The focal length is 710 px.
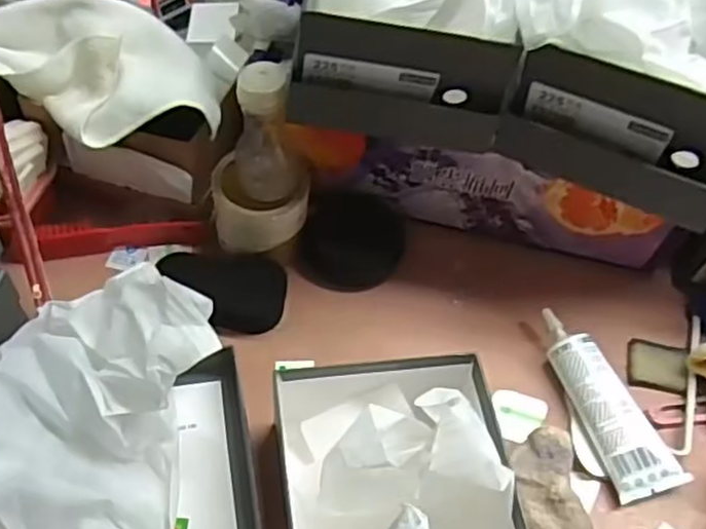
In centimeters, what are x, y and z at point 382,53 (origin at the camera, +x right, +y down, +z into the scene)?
(1.6, -14.8, 55.7)

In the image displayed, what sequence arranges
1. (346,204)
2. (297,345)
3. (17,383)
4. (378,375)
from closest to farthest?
1. (17,383)
2. (378,375)
3. (297,345)
4. (346,204)

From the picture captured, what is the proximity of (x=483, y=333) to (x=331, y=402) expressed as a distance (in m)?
0.175

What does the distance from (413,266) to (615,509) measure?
0.918ft

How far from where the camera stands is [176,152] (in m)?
0.650

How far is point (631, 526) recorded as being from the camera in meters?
0.574

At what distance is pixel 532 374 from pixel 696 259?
18.3cm

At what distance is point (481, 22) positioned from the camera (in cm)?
52.1

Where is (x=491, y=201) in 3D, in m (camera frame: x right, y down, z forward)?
(0.121, -0.052, 0.697)

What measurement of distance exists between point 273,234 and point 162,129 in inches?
5.26

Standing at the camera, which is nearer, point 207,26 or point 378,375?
point 378,375

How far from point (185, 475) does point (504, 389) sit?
28.8 cm

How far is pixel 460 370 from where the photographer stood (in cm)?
57.5

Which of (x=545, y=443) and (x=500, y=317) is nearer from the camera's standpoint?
(x=545, y=443)

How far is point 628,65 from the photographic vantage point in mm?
509

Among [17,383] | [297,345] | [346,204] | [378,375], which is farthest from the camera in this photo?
[346,204]

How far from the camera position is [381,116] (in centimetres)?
63.9

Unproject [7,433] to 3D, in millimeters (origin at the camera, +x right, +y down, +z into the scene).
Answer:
(-253, 122, 473)

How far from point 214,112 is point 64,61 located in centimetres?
15.6

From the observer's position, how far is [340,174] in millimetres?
715

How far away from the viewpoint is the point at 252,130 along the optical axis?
0.621 meters

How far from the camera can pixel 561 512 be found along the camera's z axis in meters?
0.554
